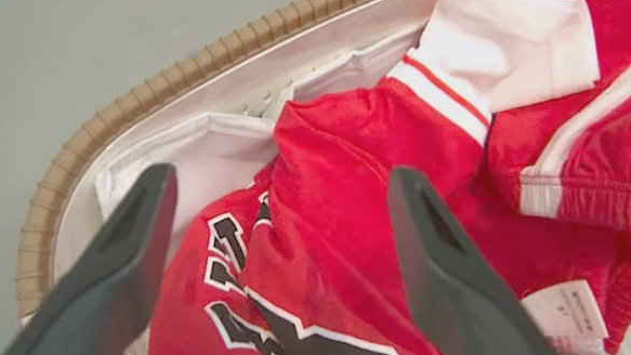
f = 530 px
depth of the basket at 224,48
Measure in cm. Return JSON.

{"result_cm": 20.1}

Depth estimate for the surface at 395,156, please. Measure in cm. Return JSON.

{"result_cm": 23.7}

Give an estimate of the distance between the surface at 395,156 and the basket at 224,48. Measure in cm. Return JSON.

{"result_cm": 8.9}

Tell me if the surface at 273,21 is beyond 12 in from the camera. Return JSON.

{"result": false}

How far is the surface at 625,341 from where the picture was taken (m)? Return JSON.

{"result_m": 0.269}

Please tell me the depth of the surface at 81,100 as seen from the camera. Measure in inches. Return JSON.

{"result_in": 13.3}

